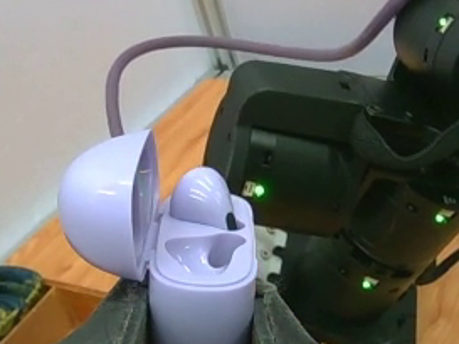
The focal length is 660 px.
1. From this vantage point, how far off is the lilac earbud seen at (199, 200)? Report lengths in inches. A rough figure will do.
5
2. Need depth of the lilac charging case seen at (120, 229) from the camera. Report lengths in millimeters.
116
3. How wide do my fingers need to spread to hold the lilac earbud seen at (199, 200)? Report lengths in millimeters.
12
